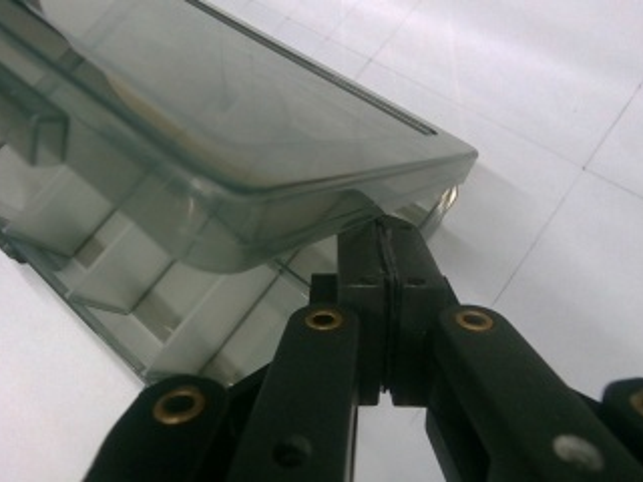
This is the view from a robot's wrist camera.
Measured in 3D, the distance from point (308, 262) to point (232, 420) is 0.144 m.
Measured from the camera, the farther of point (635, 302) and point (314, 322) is point (635, 302).
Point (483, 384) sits 0.058 m from the camera.
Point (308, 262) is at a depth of 0.203 m.
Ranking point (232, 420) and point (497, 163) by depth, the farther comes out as point (497, 163).
